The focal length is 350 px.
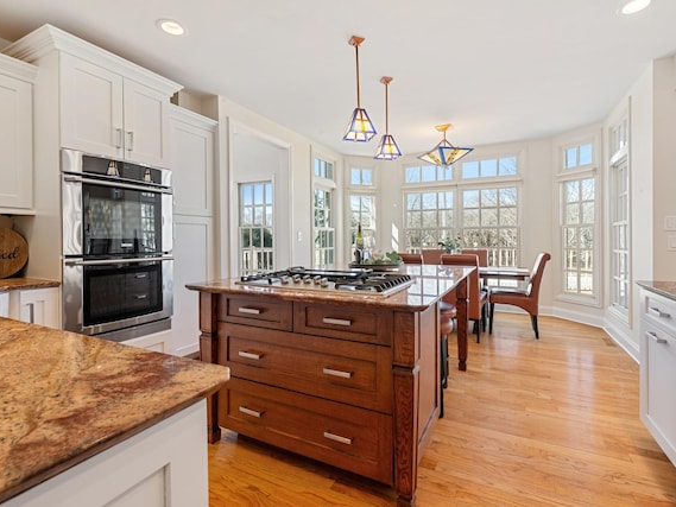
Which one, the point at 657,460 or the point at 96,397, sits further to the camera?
the point at 657,460

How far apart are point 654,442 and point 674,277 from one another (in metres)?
1.59

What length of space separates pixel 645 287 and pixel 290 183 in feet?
12.9

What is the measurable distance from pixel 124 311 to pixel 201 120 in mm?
1921

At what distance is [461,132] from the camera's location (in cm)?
484

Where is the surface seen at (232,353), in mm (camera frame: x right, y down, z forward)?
(-568, 540, 1922)

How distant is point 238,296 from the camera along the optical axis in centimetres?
188

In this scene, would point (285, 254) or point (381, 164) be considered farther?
point (381, 164)

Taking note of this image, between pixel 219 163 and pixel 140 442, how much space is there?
3.41 m

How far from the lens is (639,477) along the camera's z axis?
1.63 metres

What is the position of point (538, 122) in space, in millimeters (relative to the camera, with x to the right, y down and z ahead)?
(2605, -1692, 4429)

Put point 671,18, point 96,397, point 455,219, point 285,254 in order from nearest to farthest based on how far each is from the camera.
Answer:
point 96,397
point 671,18
point 285,254
point 455,219

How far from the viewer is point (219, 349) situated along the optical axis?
6.46 feet

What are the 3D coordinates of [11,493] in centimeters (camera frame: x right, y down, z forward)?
(-36, 26, 40)

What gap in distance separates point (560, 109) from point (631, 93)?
2.33ft

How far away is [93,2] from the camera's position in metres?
2.24

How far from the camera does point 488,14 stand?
2.30 metres

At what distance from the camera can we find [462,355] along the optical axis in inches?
118

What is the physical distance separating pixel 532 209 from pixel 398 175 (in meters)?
2.25

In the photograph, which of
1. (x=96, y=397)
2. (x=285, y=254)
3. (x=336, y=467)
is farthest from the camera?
(x=285, y=254)

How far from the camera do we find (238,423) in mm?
1927

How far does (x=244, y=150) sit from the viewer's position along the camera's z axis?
17.5 feet

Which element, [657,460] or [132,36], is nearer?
[657,460]
